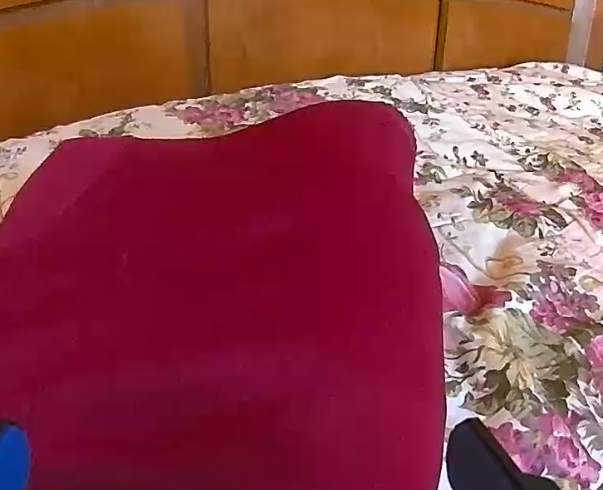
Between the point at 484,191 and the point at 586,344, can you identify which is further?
the point at 484,191

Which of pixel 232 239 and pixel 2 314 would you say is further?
pixel 232 239

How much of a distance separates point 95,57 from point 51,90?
0.066m

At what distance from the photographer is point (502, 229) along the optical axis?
0.372 meters

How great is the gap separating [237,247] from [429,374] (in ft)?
0.296

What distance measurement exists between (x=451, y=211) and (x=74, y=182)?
27.4 cm

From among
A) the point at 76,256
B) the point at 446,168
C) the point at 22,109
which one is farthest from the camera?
the point at 22,109

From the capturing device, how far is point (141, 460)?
134mm

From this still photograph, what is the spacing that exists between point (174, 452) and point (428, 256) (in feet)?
0.444

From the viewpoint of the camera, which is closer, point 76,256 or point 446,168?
point 76,256

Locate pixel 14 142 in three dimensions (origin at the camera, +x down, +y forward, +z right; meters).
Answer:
(-0.112, 0.463, -0.292)

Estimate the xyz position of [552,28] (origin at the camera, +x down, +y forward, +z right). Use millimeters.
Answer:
(-435, 875, 514)

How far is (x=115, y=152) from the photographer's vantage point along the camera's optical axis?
11.07 inches

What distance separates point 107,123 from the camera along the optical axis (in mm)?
493

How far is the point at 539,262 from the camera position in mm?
332

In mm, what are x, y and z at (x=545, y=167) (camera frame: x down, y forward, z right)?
(-83, 490, 256)

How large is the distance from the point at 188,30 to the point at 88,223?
0.457 metres

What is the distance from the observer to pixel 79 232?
0.708ft

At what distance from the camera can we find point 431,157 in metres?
0.479

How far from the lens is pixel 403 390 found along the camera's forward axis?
16.4cm

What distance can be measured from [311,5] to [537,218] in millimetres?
436

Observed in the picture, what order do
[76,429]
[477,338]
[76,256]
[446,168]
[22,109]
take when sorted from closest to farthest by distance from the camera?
[76,429], [76,256], [477,338], [446,168], [22,109]

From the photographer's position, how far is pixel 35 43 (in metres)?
0.510
